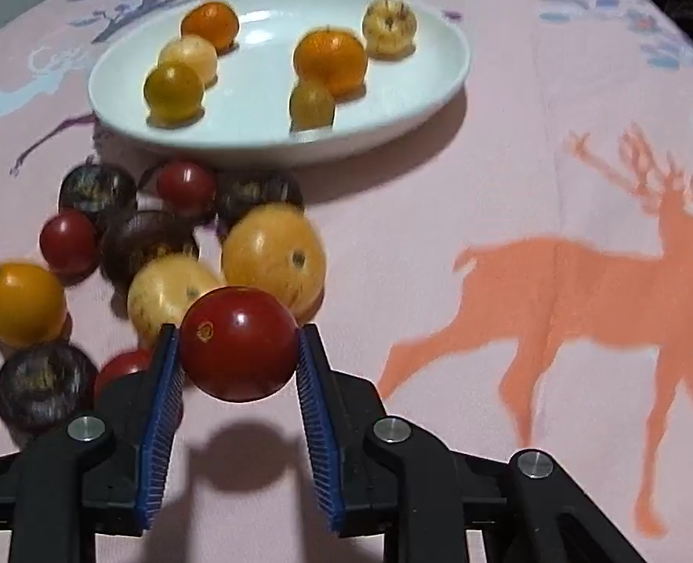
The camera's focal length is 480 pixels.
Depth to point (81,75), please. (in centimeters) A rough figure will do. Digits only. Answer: 35
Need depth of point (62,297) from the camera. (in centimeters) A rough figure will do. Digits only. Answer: 17
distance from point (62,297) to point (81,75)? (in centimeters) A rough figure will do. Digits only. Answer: 28
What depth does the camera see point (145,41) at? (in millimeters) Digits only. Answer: 324
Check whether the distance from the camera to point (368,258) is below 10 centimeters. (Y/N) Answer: N.
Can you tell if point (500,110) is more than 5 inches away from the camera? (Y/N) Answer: Y.
